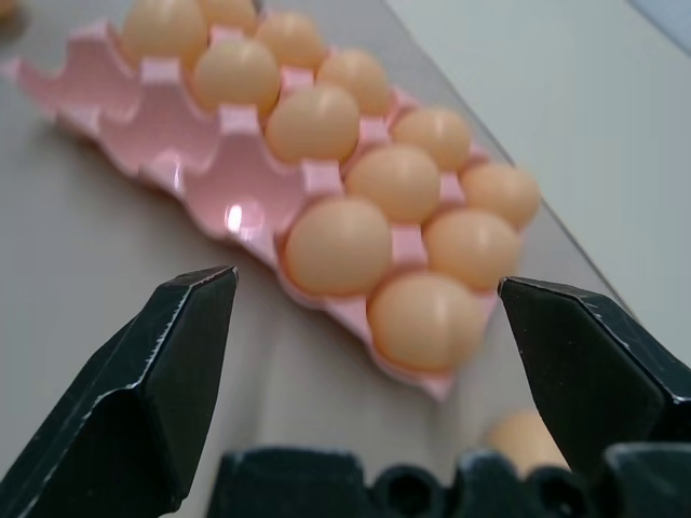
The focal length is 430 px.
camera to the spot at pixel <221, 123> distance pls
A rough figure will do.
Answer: Somewhere near 18cm.
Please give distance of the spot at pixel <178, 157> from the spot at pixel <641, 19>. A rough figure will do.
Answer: It comes to 59cm.
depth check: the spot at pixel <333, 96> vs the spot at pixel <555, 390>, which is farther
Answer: the spot at pixel <333, 96>
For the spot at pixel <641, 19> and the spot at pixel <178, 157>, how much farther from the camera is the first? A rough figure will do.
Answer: About 31cm.
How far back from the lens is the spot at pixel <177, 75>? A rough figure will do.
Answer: About 19cm.
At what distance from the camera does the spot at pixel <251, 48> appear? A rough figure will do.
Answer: It's 19cm away.
